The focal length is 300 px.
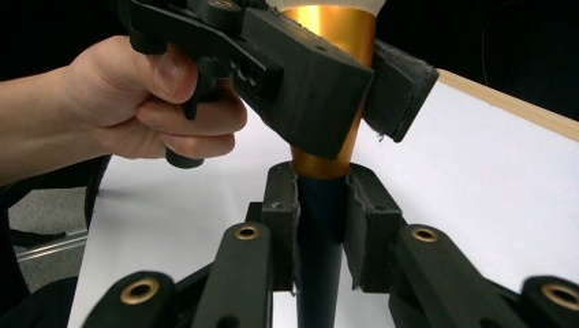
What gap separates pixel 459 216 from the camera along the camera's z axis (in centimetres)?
25.1

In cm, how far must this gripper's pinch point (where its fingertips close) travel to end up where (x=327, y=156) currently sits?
4.0

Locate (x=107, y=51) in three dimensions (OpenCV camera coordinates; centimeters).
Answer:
(-8.0, -5.0, 13.0)

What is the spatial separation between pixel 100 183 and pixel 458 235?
346 mm

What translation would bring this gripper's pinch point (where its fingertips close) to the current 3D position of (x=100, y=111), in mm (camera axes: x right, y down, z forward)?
(-110, -34, 45)

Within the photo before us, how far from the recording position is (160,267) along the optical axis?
227 millimetres

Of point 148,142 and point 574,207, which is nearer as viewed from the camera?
point 148,142

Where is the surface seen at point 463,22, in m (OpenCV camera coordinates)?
(0.665, -0.538, 1.122)

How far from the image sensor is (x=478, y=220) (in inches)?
9.68

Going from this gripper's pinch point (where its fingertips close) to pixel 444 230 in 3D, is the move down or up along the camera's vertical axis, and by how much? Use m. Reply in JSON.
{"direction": "down", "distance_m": 0.048}

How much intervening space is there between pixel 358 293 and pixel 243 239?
166 millimetres

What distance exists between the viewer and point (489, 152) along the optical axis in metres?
0.32

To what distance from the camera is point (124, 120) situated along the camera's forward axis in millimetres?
172

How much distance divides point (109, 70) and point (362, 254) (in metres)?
0.13

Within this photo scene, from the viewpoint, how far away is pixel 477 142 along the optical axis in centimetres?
33.7

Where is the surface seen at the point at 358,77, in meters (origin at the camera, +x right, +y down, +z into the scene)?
(0.014, -0.018, 0.061)

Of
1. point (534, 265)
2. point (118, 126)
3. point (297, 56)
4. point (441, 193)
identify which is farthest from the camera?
point (441, 193)

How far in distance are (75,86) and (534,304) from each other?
189 millimetres

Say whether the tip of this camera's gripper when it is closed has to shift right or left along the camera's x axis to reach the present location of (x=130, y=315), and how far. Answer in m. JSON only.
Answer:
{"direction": "left", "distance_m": 0.035}

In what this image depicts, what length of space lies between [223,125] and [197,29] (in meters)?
0.09

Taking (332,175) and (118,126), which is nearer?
(332,175)

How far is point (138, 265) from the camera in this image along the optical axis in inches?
9.05

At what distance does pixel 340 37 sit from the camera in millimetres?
70

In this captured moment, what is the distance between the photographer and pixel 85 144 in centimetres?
18.3

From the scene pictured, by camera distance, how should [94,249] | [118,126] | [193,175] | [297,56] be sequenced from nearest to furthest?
[297,56] < [118,126] < [94,249] < [193,175]

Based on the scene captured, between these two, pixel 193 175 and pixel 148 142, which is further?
pixel 193 175

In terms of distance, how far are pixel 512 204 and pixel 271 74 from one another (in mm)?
283
